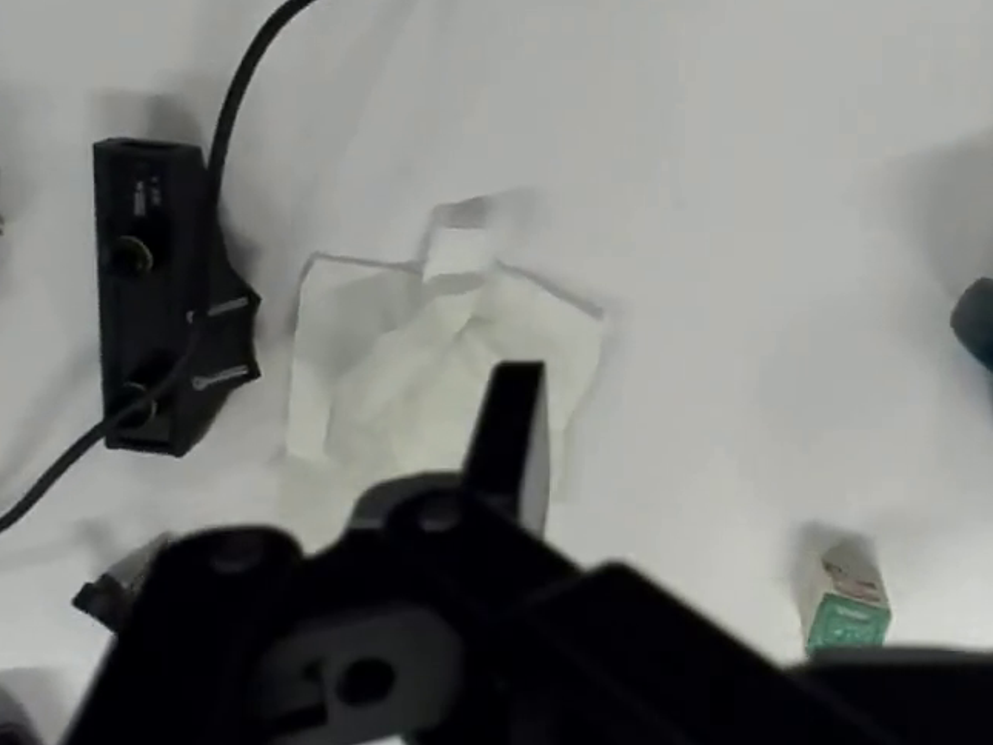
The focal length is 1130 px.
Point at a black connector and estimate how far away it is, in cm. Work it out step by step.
Position in the image: (147, 170)
Edge pixels: (99, 298), (255, 293)
Apparent size = √((255 - 99)² + (298 - 293)²) = 156 px
Physical size ≈ 6.3 cm
Distance = focal length × physical size / apparent size = 1130 × 6.3 / 156 = 45.6 cm
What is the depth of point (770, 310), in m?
0.479
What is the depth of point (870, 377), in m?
0.483
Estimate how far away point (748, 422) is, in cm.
49.1
